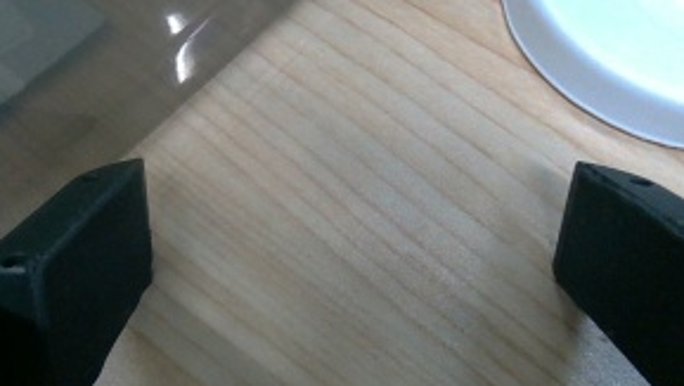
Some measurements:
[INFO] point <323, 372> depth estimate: 93 millimeters
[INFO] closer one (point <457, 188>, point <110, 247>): Point <110, 247>
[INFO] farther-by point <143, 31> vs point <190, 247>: 23 millimeters
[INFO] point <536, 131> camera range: 118 millimeters
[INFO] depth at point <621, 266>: 78 millimeters
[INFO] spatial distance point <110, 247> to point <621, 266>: 75 millimeters
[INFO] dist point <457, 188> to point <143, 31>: 85 millimeters
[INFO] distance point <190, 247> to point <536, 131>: 79 millimeters
